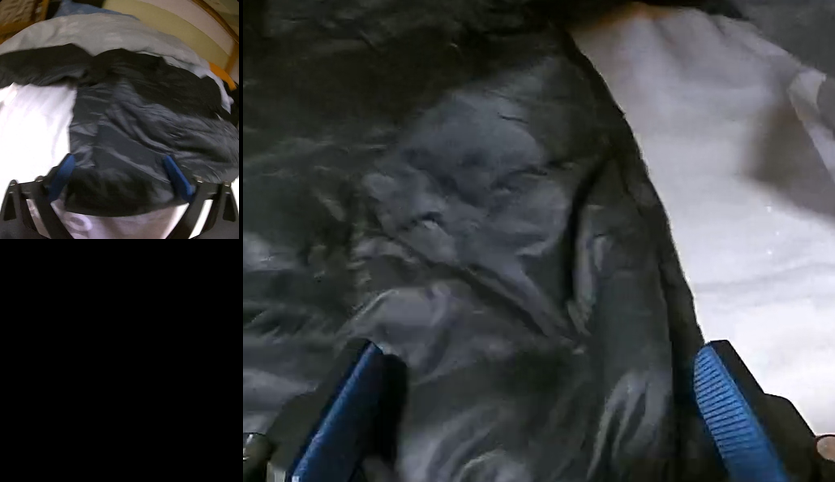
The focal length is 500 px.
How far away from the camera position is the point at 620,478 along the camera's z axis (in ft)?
0.373

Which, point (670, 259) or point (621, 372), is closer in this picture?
point (621, 372)

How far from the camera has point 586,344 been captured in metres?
0.139

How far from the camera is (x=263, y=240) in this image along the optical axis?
6.73 inches

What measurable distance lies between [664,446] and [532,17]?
0.826ft

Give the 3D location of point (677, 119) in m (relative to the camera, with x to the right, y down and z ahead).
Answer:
(0.066, -0.057, 0.226)

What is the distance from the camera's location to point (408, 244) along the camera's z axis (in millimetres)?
167

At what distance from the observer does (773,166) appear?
193 mm

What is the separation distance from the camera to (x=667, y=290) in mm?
155

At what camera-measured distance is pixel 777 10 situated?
0.097m

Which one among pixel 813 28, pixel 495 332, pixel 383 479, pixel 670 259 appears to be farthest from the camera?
pixel 670 259

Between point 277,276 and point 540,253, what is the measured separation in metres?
0.094

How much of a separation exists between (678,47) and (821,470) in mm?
265

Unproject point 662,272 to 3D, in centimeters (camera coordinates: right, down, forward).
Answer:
(4.0, 1.0, 16.0)

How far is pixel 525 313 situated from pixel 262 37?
1.334ft

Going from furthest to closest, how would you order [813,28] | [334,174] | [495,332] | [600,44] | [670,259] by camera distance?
[600,44]
[334,174]
[670,259]
[495,332]
[813,28]

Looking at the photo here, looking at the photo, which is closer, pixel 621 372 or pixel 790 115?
pixel 621 372

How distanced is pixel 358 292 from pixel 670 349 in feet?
0.324

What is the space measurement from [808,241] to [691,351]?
0.215 feet

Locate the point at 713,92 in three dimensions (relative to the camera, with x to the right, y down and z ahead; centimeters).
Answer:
(9.0, -7.6, 23.8)

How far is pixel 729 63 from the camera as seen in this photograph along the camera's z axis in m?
0.255

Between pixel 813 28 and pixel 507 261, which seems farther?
pixel 507 261

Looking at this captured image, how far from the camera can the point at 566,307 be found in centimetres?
14.7
